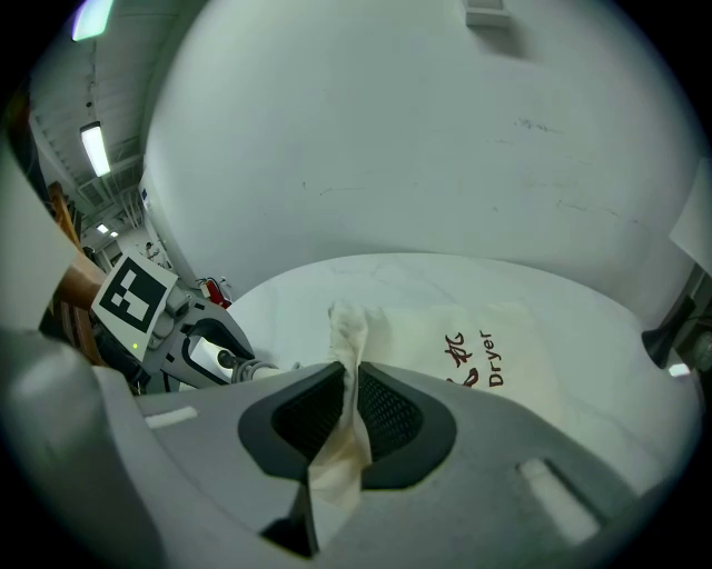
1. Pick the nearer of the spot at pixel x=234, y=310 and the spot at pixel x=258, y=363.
The spot at pixel x=258, y=363, it seems.
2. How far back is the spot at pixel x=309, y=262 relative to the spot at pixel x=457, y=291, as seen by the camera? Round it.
14 inches farther.
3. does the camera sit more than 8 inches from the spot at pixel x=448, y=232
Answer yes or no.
yes
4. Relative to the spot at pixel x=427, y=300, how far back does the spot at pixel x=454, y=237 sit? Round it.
Depth difference is 3 inches.
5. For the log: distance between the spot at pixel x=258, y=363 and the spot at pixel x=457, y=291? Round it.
Estimated: 14 inches.
